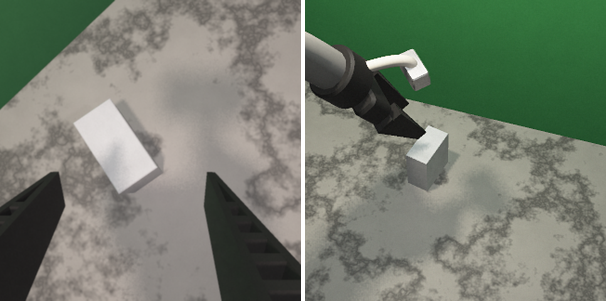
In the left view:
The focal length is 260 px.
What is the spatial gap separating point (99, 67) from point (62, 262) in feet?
0.729

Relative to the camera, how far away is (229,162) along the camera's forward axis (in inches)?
11.00

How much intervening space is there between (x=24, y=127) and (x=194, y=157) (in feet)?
0.655

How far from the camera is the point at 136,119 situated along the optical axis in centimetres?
29.8

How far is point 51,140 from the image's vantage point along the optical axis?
1.004ft

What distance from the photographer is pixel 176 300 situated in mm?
265

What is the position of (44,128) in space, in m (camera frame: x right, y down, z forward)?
(-0.122, -0.026, 0.309)

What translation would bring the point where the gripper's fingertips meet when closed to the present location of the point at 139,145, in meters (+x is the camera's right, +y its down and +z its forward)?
(-0.003, -0.019, 0.117)

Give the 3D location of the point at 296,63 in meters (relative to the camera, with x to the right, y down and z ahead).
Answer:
(0.166, -0.098, 0.287)

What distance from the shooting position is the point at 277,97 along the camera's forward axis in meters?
0.284

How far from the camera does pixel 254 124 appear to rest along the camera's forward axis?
28.2 centimetres

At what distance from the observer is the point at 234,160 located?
0.279 metres

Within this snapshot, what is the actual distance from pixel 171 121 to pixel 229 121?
0.064 m

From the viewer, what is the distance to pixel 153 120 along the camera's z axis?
296 mm

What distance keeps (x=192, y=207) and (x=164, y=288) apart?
0.088 meters

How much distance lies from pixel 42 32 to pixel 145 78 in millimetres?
583

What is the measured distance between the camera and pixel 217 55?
0.299m

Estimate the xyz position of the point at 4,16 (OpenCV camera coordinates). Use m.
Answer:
(-0.343, -0.316, 0.633)

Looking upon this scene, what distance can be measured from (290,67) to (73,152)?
0.264 meters
